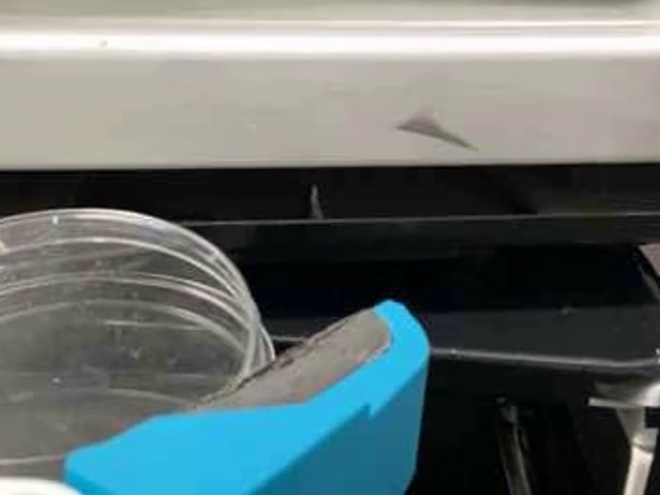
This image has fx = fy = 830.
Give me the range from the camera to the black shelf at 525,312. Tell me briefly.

Around 24.8 cm.

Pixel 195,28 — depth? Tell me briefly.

Around 22.6 cm.

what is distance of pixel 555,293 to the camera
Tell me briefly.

Close to 25.7 cm.

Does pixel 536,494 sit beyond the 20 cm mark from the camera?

yes

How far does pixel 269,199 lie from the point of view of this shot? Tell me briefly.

It's roughly 24.1 cm from the lens.

